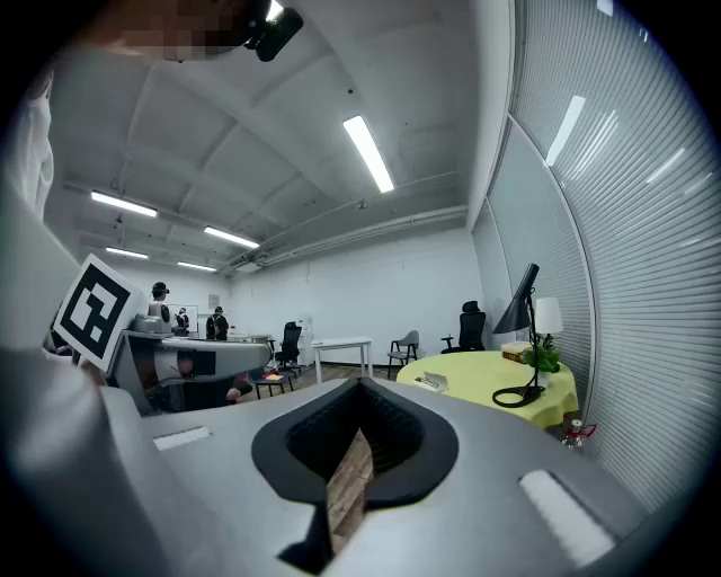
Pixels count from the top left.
### Pixel [447, 168]: more than 1 m from the lens or not? Return a boolean.
True

### What is the depth value of pixel [350, 198]?
3.46 m.

### Give the depth of pixel [302, 215] relative to the camera.
3.94 m.

